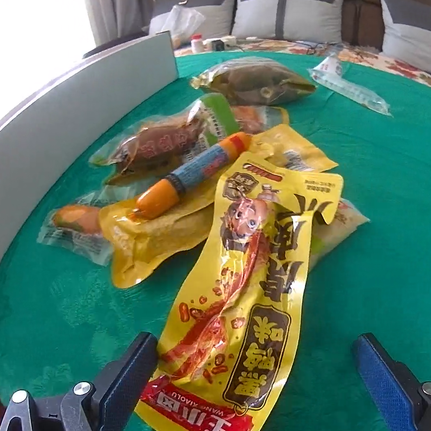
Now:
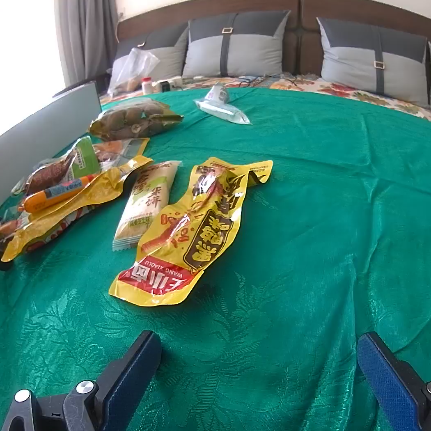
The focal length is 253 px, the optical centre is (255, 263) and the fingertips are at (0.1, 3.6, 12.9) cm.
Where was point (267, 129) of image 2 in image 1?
[410, 127]
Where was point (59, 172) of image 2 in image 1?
[184, 143]
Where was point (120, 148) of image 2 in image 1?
[259, 117]
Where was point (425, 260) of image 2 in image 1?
out of view
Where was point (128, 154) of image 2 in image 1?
[274, 128]
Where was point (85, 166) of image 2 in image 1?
[226, 137]
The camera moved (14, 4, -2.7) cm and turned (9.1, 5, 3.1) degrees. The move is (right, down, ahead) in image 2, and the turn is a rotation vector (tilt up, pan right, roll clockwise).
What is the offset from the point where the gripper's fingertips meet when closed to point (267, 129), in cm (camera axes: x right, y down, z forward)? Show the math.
Match in image 1: (410, 127)
Lens distortion: too large to triangulate
Depth: about 28.8 cm
Right of the camera: about 1.5 cm
Down from the camera: about -16.9 cm
Offset = (right, down, depth) - fingertips = (1.5, -16.9, 28.8) - (0.1, 3.6, 12.9) = (1.4, -20.5, 15.9) cm
Is that point where the fingertips would close? no
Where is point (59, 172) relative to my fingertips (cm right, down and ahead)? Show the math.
Match in image 1: (184, 143)
Lens distortion: too large to triangulate
Depth: about 20.1 cm
Right of the camera: about -21.4 cm
Down from the camera: about -9.9 cm
Offset = (right, down, depth) - fingertips = (-21.4, -9.9, 20.1) - (0.1, 3.6, 12.9) = (-21.5, -13.5, 7.2) cm
Is that point where the fingertips would close? no
